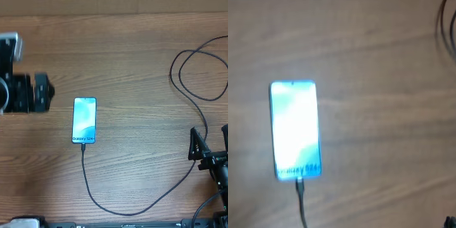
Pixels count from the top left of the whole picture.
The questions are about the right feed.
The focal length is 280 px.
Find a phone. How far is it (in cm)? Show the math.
Position in the image: (294, 129)
Opposite edges: (291, 80), (299, 178)
Size in the image = sqrt((299 - 291)^2 + (178 - 80)^2) = 98 px
Real size ≈ 16.0 cm
Depth = focal length * real size / size in the image = 280 * 16.0 / 98 = 45.7 cm
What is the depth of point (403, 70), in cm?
51.3
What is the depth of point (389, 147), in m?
0.497
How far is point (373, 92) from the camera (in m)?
0.496
